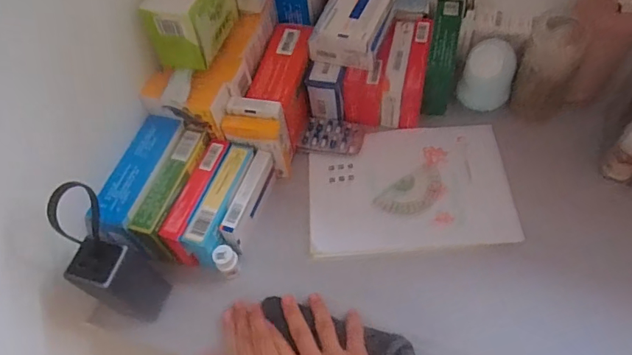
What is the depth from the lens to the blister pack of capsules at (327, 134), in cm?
65.0
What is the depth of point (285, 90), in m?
0.61
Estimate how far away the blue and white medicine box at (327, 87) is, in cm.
64.6
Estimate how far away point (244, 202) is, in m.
0.57
